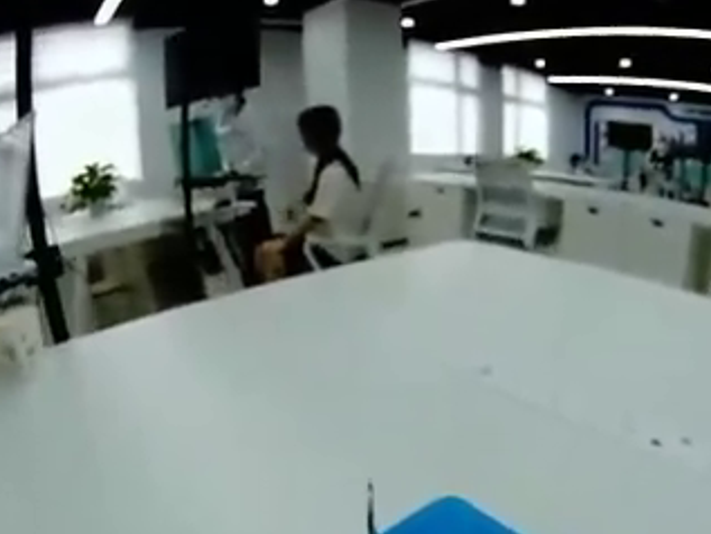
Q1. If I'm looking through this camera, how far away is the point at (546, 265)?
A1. It's roughly 3.0 ft from the lens.

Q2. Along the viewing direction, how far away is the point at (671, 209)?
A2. Estimated at 7.3 ft.

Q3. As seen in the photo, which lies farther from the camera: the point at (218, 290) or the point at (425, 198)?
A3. It's the point at (425, 198).

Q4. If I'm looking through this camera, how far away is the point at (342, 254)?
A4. Its depth is about 7.6 ft.

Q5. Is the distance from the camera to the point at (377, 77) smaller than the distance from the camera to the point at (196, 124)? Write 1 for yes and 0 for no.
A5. 0

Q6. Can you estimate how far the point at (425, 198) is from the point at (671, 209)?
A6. Roughly 5.8 ft in a straight line.

